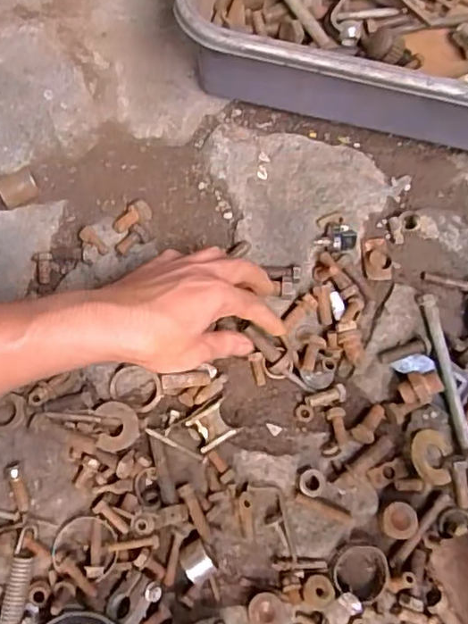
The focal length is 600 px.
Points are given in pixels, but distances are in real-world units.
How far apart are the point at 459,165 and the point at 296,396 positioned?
10.15 inches

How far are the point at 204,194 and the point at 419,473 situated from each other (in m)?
0.278

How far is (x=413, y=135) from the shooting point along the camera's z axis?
0.531 meters

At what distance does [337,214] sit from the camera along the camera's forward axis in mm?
508

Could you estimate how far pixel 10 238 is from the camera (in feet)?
1.596

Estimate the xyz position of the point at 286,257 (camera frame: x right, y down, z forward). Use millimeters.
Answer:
(41, -48, 508)

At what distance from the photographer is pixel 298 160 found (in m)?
0.524

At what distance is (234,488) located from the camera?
1.508ft

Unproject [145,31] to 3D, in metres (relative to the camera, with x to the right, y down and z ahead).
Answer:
(-0.088, -0.275, 0.560)

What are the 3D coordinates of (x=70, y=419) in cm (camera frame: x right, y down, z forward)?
(-12.8, 8.0, 45.5)

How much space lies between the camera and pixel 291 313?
0.489 metres

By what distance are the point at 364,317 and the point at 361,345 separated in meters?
0.024

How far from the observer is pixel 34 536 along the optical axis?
434 mm

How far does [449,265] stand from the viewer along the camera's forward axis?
0.528 metres

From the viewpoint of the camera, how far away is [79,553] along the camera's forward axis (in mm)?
440
